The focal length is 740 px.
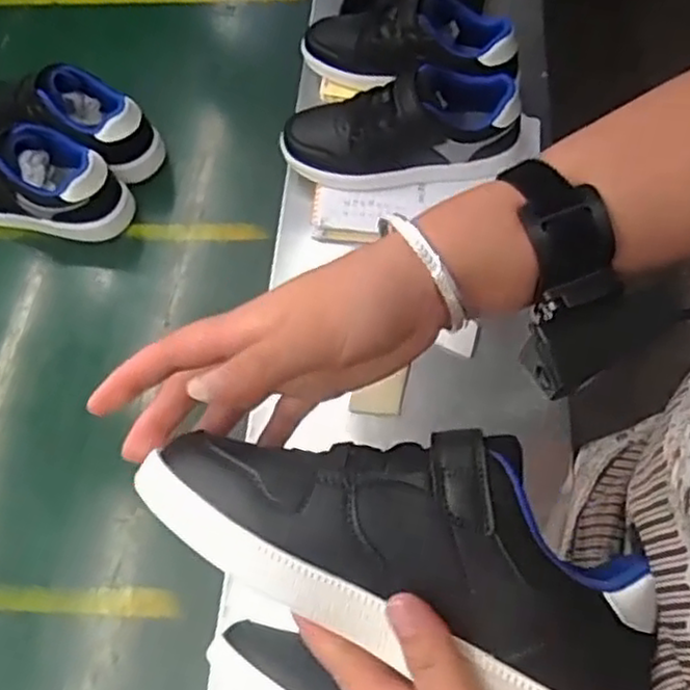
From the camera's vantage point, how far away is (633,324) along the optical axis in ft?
1.124

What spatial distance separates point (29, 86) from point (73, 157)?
0.086 metres

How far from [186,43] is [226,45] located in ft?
0.229

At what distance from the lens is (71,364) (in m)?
0.674

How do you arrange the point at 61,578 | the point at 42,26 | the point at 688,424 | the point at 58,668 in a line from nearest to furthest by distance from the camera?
the point at 688,424 → the point at 58,668 → the point at 61,578 → the point at 42,26

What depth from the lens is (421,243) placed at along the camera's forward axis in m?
0.310

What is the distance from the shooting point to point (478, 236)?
32.0 cm

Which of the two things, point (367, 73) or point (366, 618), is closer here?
point (366, 618)

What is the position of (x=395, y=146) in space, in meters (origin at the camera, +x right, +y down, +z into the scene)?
(0.047, -0.184, 0.662)

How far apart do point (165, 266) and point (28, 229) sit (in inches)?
6.14

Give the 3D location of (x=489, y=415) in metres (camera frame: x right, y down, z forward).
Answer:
(0.123, 0.057, 0.619)

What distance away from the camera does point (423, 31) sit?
67.0 cm

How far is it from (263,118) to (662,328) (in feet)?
4.209

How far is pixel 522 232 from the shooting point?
0.316 m

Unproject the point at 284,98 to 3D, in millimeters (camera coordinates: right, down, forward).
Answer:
(-121, -500, 1461)

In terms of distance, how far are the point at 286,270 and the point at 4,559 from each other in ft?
1.142

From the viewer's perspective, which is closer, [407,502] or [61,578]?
[407,502]

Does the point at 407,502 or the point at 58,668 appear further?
the point at 58,668

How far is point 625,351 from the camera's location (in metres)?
0.344

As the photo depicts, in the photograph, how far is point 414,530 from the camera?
295mm

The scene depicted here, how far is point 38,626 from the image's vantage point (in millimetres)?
602

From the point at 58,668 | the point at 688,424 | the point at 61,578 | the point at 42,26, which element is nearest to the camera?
the point at 688,424

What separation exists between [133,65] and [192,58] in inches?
4.39
